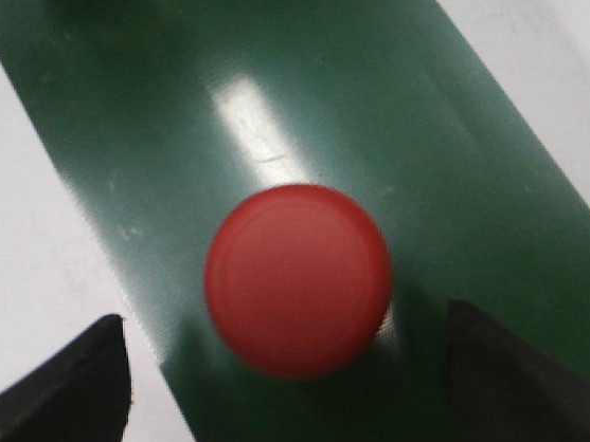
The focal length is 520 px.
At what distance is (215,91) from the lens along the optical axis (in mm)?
186

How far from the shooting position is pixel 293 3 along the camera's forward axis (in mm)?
188

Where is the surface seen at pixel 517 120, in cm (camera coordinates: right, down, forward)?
(7.4, -3.4, 17.7)

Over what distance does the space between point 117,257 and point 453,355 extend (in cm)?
11.9

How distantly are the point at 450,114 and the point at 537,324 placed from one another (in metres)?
0.073

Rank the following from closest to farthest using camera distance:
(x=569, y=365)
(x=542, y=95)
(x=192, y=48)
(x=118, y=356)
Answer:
1. (x=118, y=356)
2. (x=569, y=365)
3. (x=192, y=48)
4. (x=542, y=95)

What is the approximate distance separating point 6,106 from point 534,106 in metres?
0.260

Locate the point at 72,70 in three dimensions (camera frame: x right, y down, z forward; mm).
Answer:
(-82, -56, 191)

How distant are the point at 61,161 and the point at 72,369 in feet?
0.389

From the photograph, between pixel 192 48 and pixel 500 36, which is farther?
pixel 500 36

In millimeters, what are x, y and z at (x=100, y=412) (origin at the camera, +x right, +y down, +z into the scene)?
(-36, 35, 96)

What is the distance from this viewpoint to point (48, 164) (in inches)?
10.19

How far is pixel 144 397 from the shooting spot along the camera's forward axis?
0.799 ft

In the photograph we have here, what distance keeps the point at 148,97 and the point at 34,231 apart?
11.3 cm

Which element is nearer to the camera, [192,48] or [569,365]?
[569,365]

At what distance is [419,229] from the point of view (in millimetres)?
175

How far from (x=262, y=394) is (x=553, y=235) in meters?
0.107

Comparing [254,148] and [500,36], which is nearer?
[254,148]

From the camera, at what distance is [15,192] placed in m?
0.258

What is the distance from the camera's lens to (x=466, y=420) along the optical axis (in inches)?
4.16

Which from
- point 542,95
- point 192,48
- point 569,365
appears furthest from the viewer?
point 542,95

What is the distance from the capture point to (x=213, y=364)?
17.4cm

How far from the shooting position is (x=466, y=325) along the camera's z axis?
0.103 metres
